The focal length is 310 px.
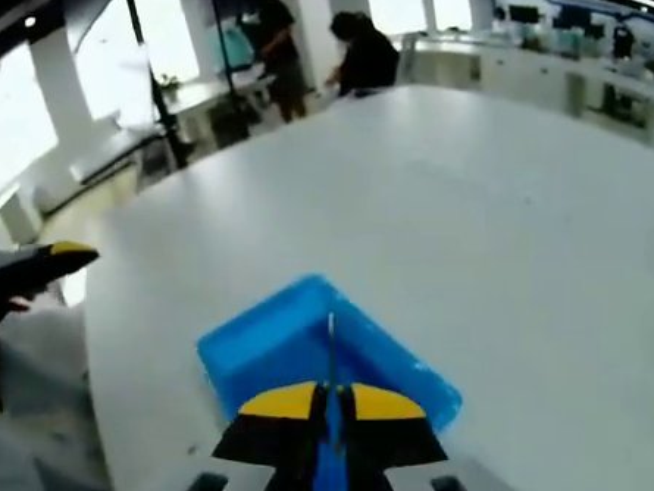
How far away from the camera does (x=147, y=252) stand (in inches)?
17.41

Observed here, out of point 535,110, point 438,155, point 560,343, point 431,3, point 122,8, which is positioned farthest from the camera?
point 431,3

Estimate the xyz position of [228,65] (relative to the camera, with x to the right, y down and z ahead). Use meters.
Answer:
(-0.563, -1.014, 1.487)

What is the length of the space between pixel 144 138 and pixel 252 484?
2.620 ft

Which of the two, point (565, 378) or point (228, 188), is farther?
point (228, 188)

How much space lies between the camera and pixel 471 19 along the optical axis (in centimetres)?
402.0

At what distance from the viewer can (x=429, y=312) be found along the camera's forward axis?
0.279 metres

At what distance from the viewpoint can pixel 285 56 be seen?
2.047 metres

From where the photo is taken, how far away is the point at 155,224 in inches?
20.11

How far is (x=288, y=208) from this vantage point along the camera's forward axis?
469 mm

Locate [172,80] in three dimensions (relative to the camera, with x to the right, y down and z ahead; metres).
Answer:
(-1.447, -1.522, 2.340)

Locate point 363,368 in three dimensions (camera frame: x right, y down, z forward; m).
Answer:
(0.030, 0.102, 0.243)

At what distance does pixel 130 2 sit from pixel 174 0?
10.370 feet

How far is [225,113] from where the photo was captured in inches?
88.96

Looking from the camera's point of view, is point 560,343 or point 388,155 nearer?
point 560,343

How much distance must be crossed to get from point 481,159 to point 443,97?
0.475 meters

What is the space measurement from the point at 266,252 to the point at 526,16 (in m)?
5.044

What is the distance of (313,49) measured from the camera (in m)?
3.240

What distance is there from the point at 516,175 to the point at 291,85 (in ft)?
7.317

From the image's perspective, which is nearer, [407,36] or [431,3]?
[407,36]

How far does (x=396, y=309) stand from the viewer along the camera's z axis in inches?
11.44

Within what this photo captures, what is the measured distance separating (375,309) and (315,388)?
8.01 inches

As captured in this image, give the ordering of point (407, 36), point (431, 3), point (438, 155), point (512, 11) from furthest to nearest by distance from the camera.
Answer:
point (431, 3) > point (512, 11) > point (407, 36) > point (438, 155)
